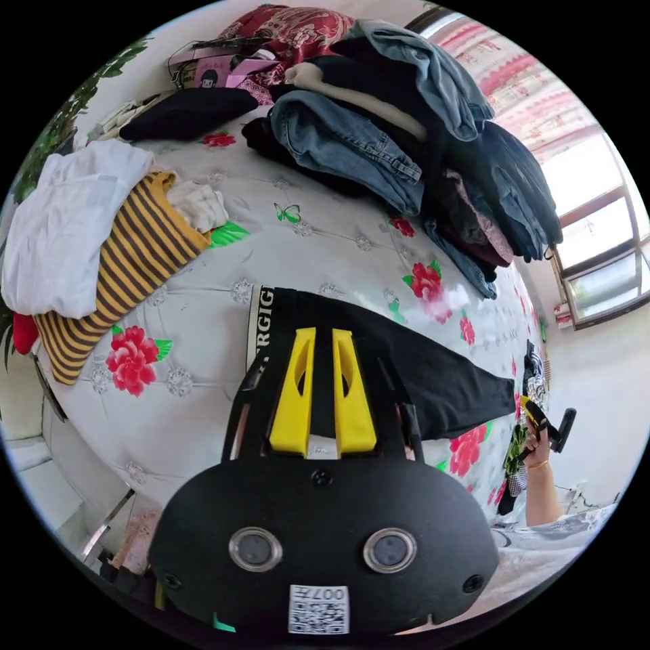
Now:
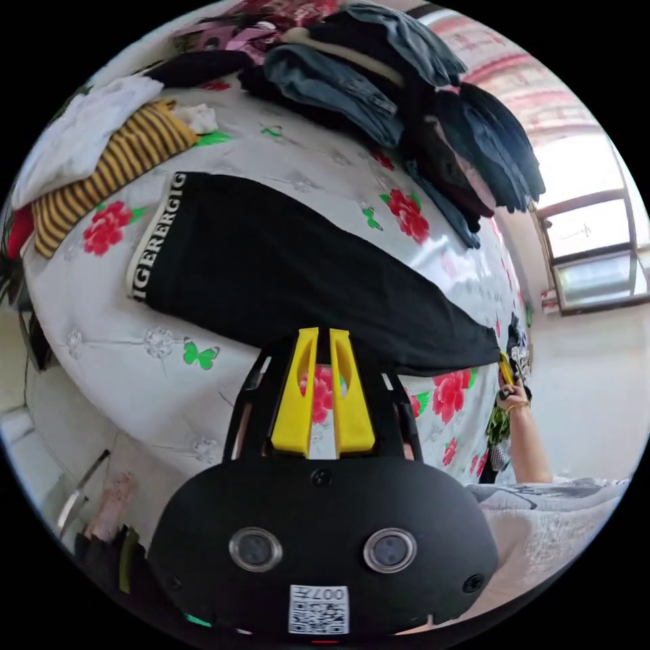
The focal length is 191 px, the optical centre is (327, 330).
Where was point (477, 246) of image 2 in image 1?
[494, 296]
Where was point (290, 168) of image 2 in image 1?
[316, 271]
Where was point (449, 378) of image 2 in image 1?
[465, 439]
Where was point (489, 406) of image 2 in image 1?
[505, 445]
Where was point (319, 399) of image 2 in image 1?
hidden
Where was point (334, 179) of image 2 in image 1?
[361, 273]
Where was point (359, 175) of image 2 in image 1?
[383, 257]
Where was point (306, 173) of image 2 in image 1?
[333, 274]
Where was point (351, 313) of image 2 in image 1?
hidden
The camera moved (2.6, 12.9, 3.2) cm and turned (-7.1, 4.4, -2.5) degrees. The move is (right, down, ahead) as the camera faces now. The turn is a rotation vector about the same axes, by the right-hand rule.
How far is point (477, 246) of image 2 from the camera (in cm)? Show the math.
Same point in image 1: (494, 296)
Lens distortion: too large to triangulate
Estimated depth: about 48.1 cm
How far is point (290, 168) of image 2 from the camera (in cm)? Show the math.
Same point in image 1: (316, 271)
Lens distortion: too large to triangulate
Estimated depth: about 23.1 cm
